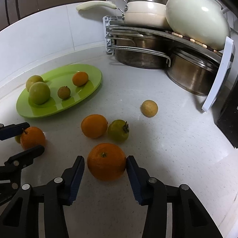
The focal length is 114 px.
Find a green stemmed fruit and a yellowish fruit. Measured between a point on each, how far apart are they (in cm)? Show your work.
Green stemmed fruit: at (117, 130), depth ≈ 14.0 cm
Yellowish fruit: at (149, 108), depth ≈ 16.3 cm
Offset in the image plane ≈ 6.1 cm
Depth offset = 16.3 - 14.0 = 2.3 cm
Distance = sqrt(offset in the image plane^2 + depth offset^2) = sqrt(6.1^2 + 2.3^2) = 6.5 cm
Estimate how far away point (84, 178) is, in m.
0.127
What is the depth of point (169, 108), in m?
0.190
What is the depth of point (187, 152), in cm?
13.3
